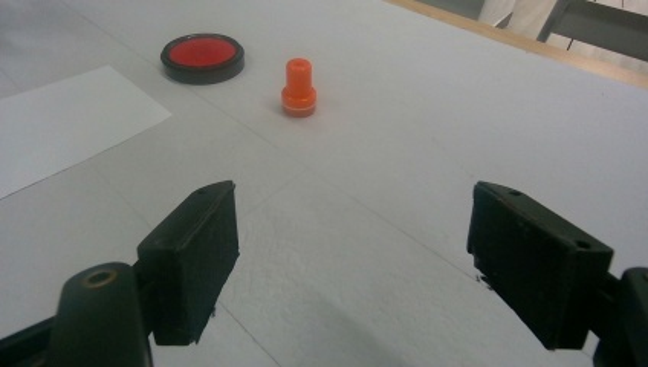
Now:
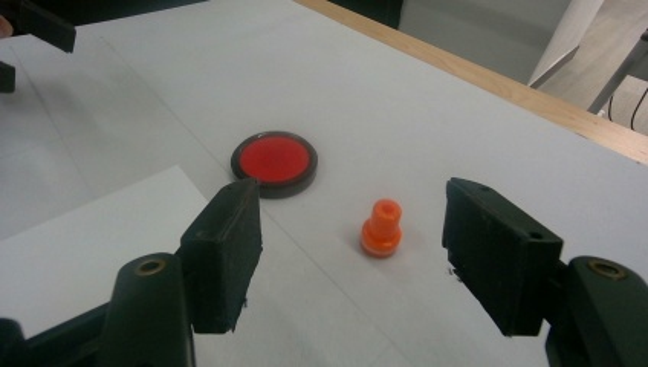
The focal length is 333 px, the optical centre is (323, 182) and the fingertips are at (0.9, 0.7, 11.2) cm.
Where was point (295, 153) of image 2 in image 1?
[223, 48]
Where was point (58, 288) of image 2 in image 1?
out of view
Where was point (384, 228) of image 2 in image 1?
[298, 81]
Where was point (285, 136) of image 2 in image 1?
[213, 37]
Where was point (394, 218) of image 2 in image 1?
[305, 70]
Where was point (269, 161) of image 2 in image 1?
[198, 53]
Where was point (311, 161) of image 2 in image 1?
[237, 52]
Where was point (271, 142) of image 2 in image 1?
[200, 42]
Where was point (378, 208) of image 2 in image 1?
[290, 64]
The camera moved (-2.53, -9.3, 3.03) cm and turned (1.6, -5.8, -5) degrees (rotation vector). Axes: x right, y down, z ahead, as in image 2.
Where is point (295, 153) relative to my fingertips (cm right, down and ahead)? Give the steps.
Match in image 1: (223, 48)
Lens distortion: small
Without the rotation = (223, 48) rotated by (-1.6, 5.8, 5) degrees = (271, 55)
Disparity in y = 55 − 153 = -98 px
Pixels from centre = 55 − 182 = -127 px
Depth = (focal length × move down − pixels from centre × move ahead) / disparity = (333 × (-9.3) − (-127) × 3.03) / (-98) = (-3096.9 − (-384.81)) / (-98) = -2712.09 / (-98) = 27.7 cm
Right of the camera = (x − centre x) × depth / focal length = (295 − 323) × 27.7 / 333 = -2.3 cm
Down from the camera = (y − centre y) × depth / focal length = (153 − 182) × 27.7 / 333 = -2.4 cm
Offset = (right, down, depth) − fingertips = (-2.3, -2.4, 27.7) − (0.9, 0.7, 11.2) = (-3.2, -3.1, 16.5) cm
If I closed now, would that point be between the fingertips? no
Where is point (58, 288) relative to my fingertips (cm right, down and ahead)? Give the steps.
Match in image 1: out of view, so can't triangulate
Depth ≈ 19.7 cm
Right of the camera = (x − centre x) × depth / focal length = (58 − 323) × 19.7 / 333 = -15.7 cm
Down from the camera = (y − centre y) × depth / focal length = (288 − 182) × 19.7 / 333 = 6.3 cm
Offset = (right, down, depth) − fingertips = (-15.7, 6.3, 19.7) − (0.9, 0.7, 11.2) = (-16.6, 5.6, 8.5) cm
If I closed now, would that point be between the fingertips? no
